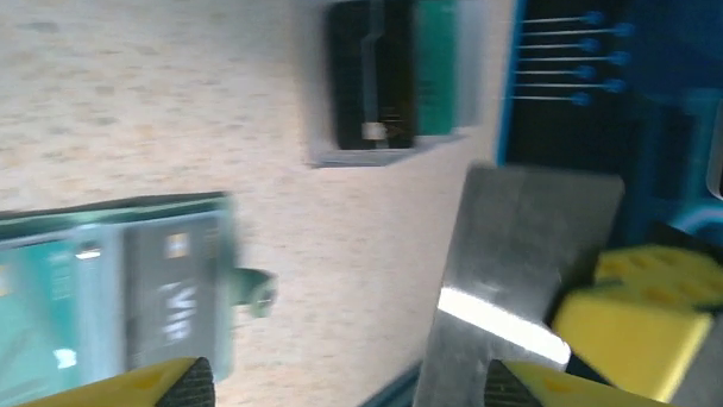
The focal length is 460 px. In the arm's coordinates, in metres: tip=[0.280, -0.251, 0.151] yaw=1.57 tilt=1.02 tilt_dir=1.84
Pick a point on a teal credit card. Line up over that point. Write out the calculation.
Teal credit card: pixel (18, 301)
Spot straight below the gripper: (39, 261)
Error right in the image ≈ -0.009 m
Error up in the image ≈ -0.012 m
Image right, in the arm's axes = (cos(yaw), sin(yaw)) = (cos(1.57), sin(1.57)) = (0.001, 1.000)
Image up, in the arm's axes = (-sin(yaw), cos(yaw)) = (-1.000, 0.001)
Move = error right * image right + error up * image up = -0.009 * (0.001, 1.000) + (-0.012) * (-1.000, 0.001) = (0.012, -0.009) m
Goal = tip + move = (0.280, -0.251) + (0.012, -0.009) = (0.292, -0.260) m
Distance to move = sqrt(0.012^2 + (-0.009)^2) = 0.015 m
Already lined up (within 0.02 m)? 0.015 < 0.02, so yes
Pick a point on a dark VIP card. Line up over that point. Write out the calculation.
Dark VIP card: pixel (169, 287)
Spot straight below the gripper: (39, 261)
Error right in the image ≈ 0.051 m
Error up in the image ≈ -0.028 m
Image right, in the arm's axes = (cos(yaw), sin(yaw)) = (cos(1.57), sin(1.57)) = (0.001, 1.000)
Image up, in the arm's axes = (-sin(yaw), cos(yaw)) = (-1.000, 0.001)
Move = error right * image right + error up * image up = 0.051 * (0.001, 1.000) + (-0.028) * (-1.000, 0.001) = (0.028, 0.051) m
Goal = tip + move = (0.280, -0.251) + (0.028, 0.051) = (0.308, -0.200) m
Distance to move = sqrt(0.028^2 + 0.051^2) = 0.058 m
Already lined up (within 0.02 m)? 0.058 >= 0.02, so no
